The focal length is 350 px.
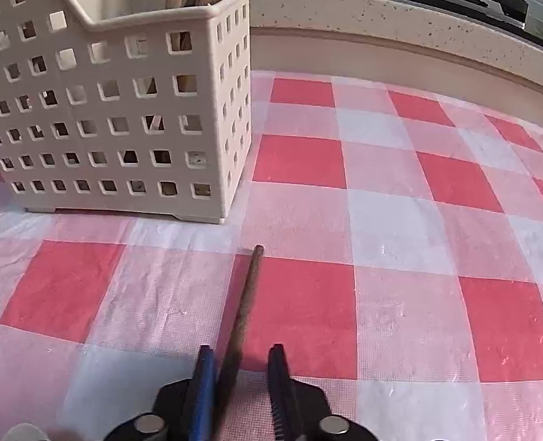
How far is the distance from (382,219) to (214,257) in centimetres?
9.3

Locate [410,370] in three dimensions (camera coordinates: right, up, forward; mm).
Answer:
(57, -58, 125)

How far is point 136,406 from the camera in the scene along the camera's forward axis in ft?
0.364

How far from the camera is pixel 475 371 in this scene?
0.123m

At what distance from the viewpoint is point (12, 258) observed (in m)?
0.163

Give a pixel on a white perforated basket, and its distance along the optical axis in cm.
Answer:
[101,111], 13.8 cm

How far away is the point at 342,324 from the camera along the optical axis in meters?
0.141

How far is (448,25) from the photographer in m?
0.273

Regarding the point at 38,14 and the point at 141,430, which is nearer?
the point at 141,430

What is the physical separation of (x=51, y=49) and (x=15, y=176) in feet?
0.300

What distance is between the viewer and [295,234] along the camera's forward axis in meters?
0.178

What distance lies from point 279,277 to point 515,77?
358 millimetres

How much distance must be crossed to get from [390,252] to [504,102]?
0.304m

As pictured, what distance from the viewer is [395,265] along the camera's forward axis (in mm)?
165

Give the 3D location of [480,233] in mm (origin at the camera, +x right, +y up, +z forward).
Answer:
(125, -4, 185)

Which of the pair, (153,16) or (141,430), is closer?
(141,430)

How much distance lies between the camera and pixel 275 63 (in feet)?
1.127

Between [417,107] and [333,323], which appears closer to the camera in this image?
[333,323]
